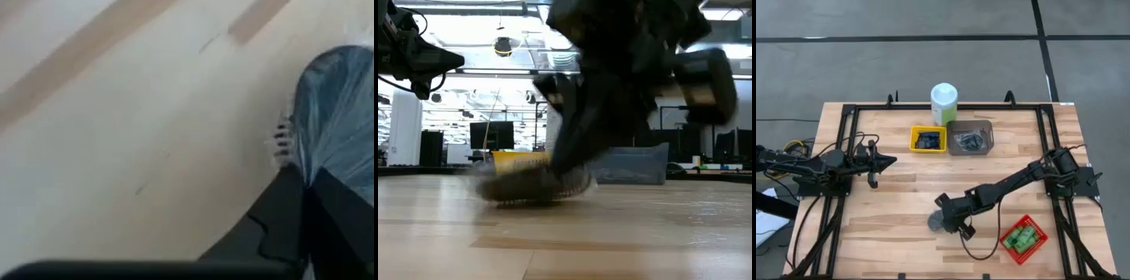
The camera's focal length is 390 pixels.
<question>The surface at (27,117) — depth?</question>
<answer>About 5.3 inches.</answer>
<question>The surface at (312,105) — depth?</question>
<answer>About 5.0 inches.</answer>
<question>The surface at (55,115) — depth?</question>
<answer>About 5.3 inches.</answer>
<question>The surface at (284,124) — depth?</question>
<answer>About 5.2 inches.</answer>
